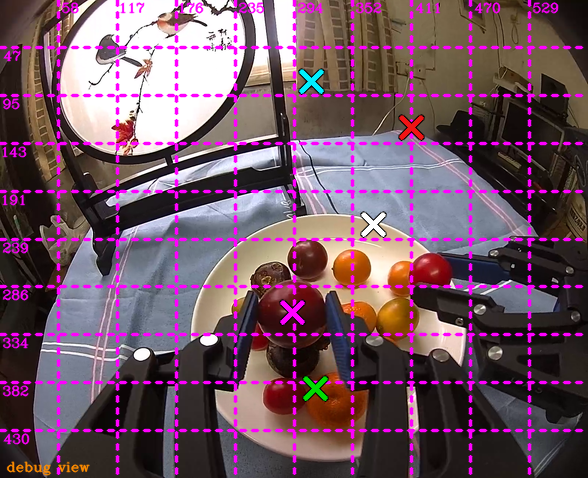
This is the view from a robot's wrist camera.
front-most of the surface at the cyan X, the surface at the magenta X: the surface at the magenta X
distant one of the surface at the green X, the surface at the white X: the surface at the white X
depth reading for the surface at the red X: 37.2in
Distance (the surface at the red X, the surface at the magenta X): 48.2in
